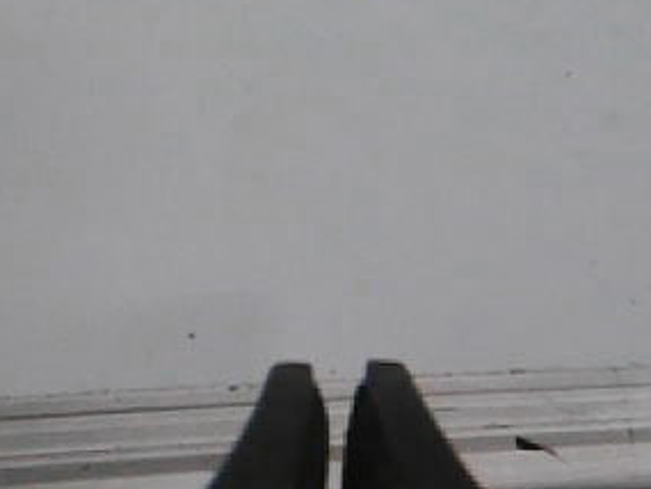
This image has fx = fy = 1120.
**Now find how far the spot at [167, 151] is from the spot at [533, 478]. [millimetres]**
Roughly 76 millimetres.

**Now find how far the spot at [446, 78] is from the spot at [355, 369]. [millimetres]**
Roughly 48 millimetres.

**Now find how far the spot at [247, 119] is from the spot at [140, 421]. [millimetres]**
Roughly 47 millimetres.

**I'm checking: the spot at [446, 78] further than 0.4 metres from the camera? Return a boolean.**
False

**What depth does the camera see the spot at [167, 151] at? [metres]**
Roughly 0.169 metres.

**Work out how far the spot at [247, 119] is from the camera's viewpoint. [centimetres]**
Close to 17.2 centimetres.

